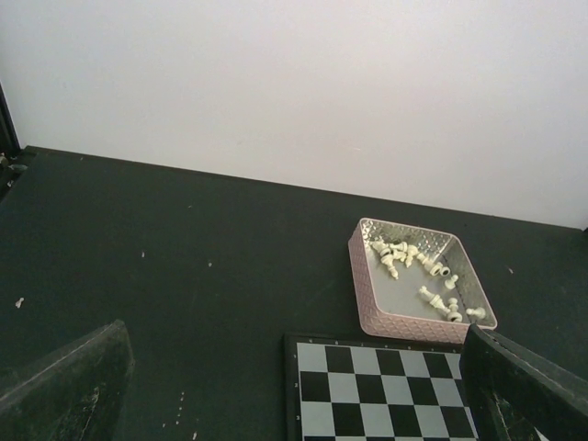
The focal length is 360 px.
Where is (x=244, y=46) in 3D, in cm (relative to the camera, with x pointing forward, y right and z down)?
(50.3, -7.1, -24.8)

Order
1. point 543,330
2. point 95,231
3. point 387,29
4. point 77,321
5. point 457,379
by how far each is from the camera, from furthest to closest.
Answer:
point 543,330 → point 387,29 → point 95,231 → point 457,379 → point 77,321

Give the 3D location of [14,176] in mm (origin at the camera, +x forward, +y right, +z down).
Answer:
(512, -405, -66)

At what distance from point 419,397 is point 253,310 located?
0.21m

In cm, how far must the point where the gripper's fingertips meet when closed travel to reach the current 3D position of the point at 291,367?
31.5

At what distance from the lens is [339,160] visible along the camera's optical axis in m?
0.65

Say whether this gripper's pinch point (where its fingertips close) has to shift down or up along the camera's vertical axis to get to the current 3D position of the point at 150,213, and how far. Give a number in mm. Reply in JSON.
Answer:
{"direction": "up", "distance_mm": 46}

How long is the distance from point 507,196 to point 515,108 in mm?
206

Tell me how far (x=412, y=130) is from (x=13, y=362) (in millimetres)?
620

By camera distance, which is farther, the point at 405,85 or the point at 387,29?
the point at 405,85

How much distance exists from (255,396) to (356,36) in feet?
1.58

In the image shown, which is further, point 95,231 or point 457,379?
point 95,231

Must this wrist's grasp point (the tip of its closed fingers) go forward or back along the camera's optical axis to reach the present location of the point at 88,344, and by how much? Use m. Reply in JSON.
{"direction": "back", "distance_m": 0.018}

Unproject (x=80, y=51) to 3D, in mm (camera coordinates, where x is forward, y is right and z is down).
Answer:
(488, -296, -235)

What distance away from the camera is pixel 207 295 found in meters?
0.44

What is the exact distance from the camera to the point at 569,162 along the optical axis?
2.291ft

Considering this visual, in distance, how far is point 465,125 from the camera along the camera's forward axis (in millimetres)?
621

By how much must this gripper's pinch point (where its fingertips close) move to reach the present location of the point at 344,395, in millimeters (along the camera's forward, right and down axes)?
(281, 51, 149)

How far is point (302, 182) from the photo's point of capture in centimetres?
67.2

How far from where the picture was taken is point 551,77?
575 mm

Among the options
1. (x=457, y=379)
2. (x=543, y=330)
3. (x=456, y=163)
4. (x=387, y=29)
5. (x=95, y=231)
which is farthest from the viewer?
(x=456, y=163)

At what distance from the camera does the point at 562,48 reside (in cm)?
54.3

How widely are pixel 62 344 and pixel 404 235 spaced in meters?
0.48

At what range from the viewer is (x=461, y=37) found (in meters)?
0.52

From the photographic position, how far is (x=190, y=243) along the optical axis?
0.50 meters

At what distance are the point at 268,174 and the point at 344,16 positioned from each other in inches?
11.05

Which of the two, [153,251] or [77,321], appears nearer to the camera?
[77,321]
